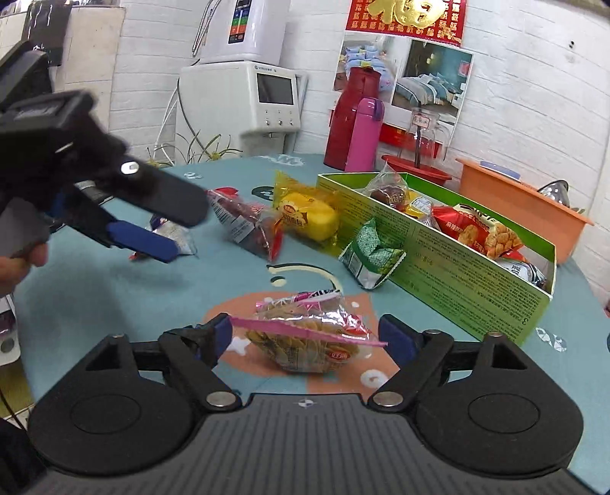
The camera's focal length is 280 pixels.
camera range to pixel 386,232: 10.2 in
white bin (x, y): Not found
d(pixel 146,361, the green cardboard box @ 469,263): 8.7 in
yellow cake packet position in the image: 305,217
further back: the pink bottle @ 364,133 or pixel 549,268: The pink bottle @ 364,133
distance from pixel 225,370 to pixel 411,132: 26.9 in
